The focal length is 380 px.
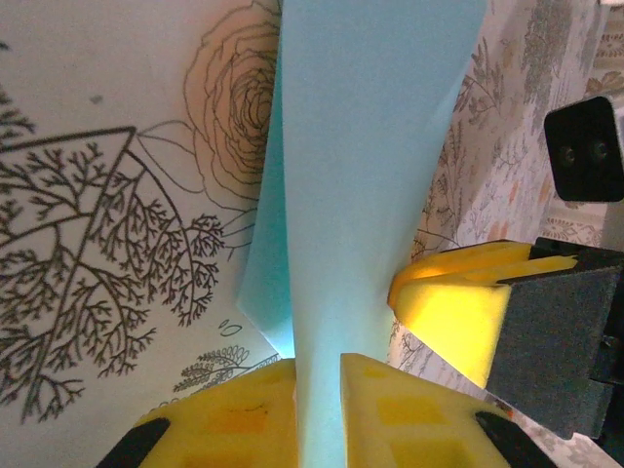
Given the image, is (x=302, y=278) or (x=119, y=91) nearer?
(x=119, y=91)

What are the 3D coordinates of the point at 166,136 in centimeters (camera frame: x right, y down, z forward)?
(-2.5, -1.7, 6.4)

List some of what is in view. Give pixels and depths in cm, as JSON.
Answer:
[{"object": "sheet", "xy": [352, 147], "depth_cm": 10.6}]

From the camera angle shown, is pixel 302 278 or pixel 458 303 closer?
pixel 302 278

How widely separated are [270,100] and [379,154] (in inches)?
1.95

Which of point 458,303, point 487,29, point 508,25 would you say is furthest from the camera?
point 508,25

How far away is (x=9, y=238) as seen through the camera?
0.050 metres

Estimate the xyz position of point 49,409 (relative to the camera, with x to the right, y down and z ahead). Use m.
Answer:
(-0.043, 0.028, 0.060)

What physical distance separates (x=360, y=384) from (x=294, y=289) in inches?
1.36

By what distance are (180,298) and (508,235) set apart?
1.107 ft

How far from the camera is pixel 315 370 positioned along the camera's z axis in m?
0.118

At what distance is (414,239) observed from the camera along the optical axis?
165mm

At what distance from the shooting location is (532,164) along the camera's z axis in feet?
1.145

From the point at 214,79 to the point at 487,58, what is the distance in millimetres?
160

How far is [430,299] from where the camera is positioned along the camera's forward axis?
5.28 inches

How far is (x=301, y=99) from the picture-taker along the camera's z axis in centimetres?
8.6

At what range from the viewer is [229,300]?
86mm

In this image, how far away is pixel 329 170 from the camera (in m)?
0.101
